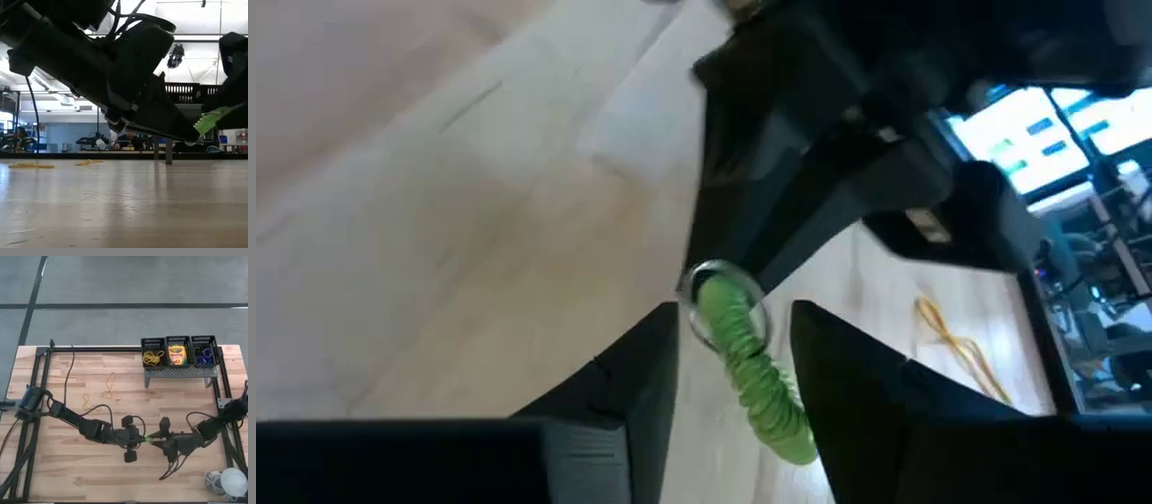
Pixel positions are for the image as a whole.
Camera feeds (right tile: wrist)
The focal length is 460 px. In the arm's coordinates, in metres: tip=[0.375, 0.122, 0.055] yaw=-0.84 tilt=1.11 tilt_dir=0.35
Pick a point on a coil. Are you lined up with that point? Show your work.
Coil: at (757, 372)
Where the gripper would land if lowered vertically: (607, 402)
Error right in the image ~ -0.002 m
Error up in the image ~ -0.013 m (measured in the arm's xy plane; from this camera angle, the point appears above the landing spot)
Image right, in the arm's axes = (cos(yaw), sin(yaw)) = (cos(-0.84), sin(-0.84)) = (0.667, -0.745)
Image up, in the arm's axes = (-sin(yaw), cos(yaw)) = (0.745, 0.667)
Move = error right * image right + error up * image up = -0.002 * (0.667, -0.745) + (-0.013) * (0.745, 0.667) = (-0.011, -0.007) m
Target = tip + move = (0.375, 0.122) + (-0.011, -0.007) = (0.364, 0.115) m
Distance to move = sqrt((-0.011)**2 + (-0.007)**2) = 0.013 m
Lined up (within 0.02 m)? 0.013 < 0.02, so yes
